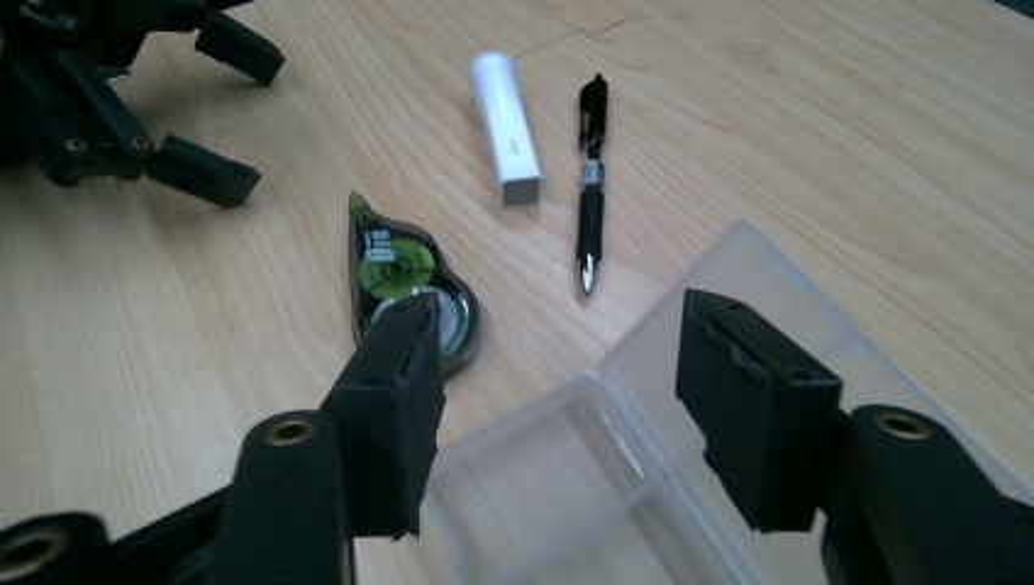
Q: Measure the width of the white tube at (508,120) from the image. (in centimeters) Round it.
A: Probably around 2cm.
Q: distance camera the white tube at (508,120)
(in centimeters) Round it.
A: Roughly 26cm.
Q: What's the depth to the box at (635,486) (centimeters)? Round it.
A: I'd say 18cm.
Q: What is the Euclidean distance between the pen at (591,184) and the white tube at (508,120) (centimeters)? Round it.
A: Around 5cm.
